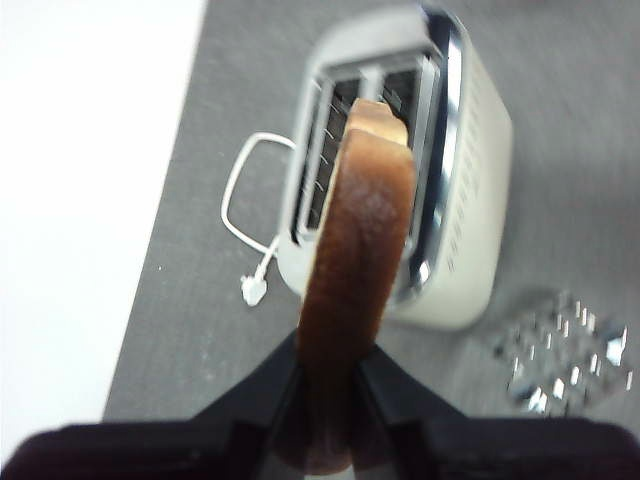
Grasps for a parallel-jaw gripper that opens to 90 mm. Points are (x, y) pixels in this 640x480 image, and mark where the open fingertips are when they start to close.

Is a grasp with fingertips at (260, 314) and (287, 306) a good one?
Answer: No

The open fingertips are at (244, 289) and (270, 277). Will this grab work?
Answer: Yes

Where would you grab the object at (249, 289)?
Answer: [[239, 291], [275, 279]]

